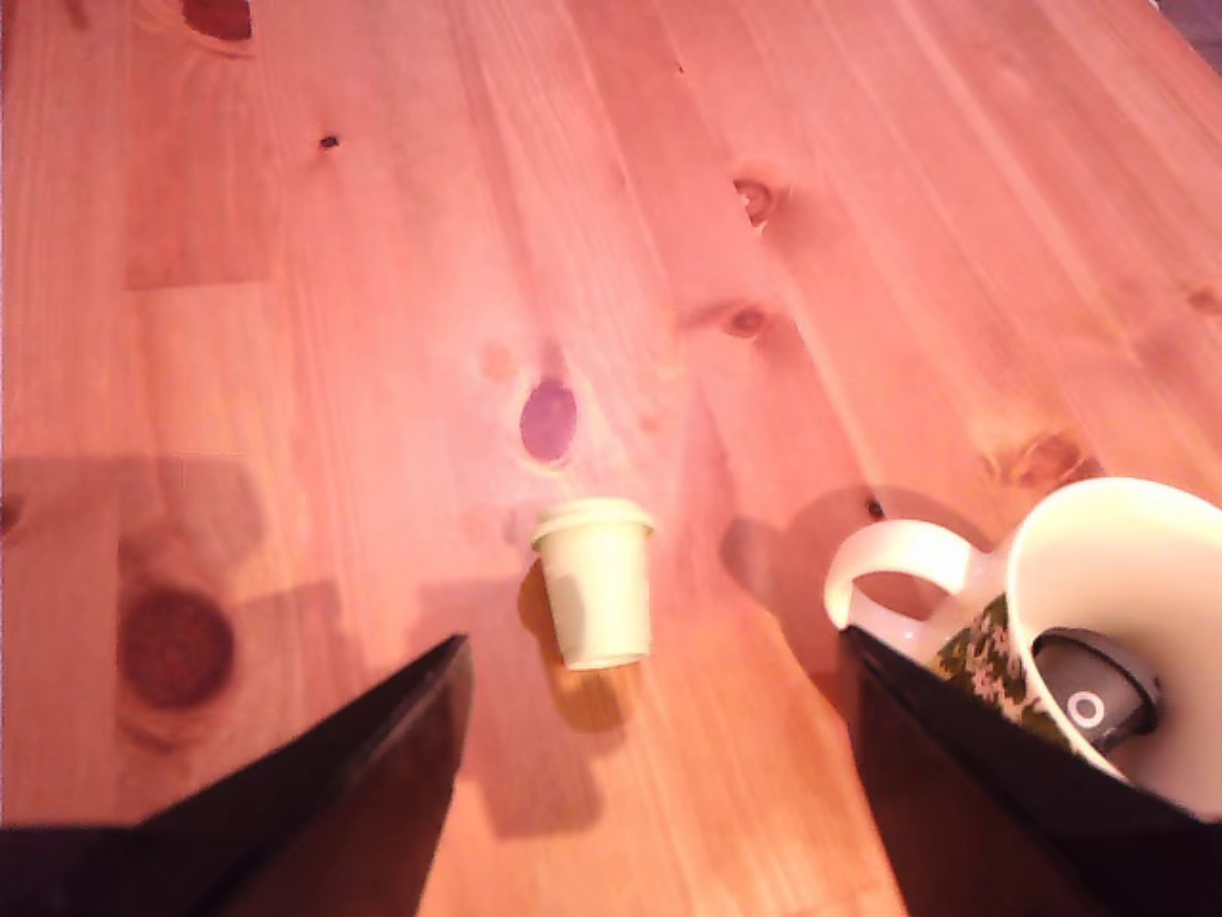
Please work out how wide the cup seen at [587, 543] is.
roughly 2.8 centimetres
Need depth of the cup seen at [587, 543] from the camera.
roughly 23.5 centimetres
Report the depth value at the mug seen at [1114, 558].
roughly 22.9 centimetres
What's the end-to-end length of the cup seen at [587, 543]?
roughly 4.6 centimetres
